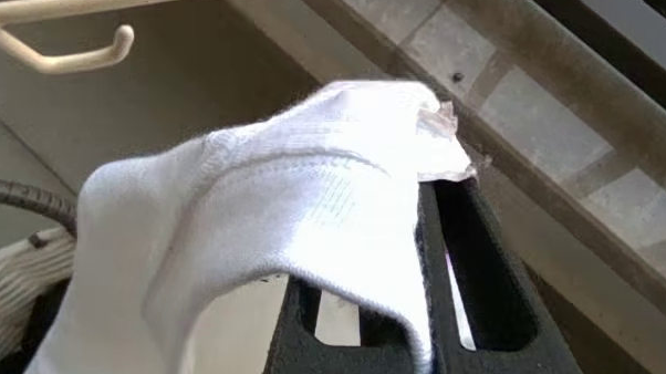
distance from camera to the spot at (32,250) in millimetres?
402 millimeters.

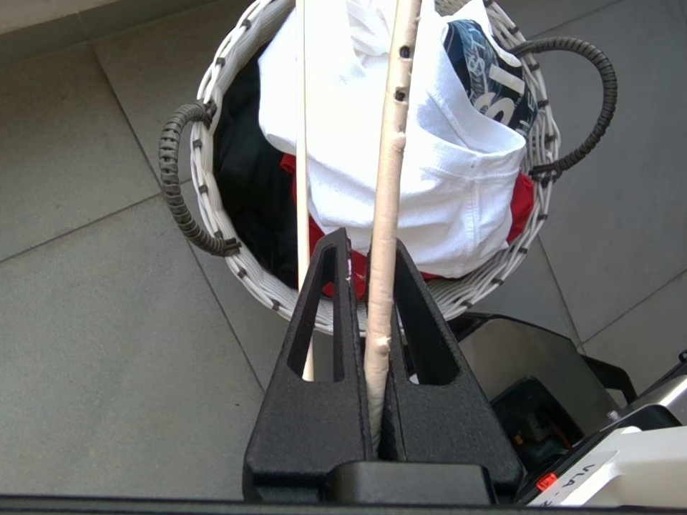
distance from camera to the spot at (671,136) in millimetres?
1060 millimeters.

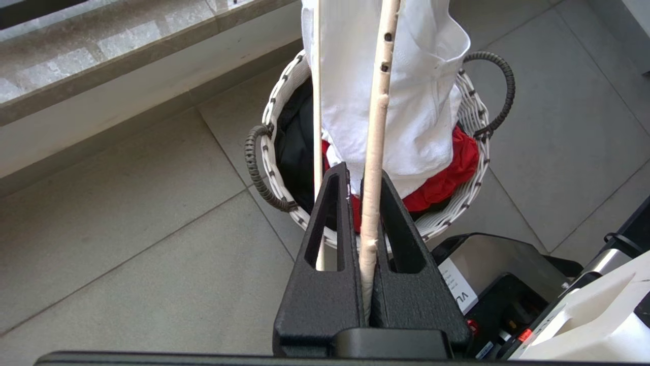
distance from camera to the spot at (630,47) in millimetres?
1118 millimeters.

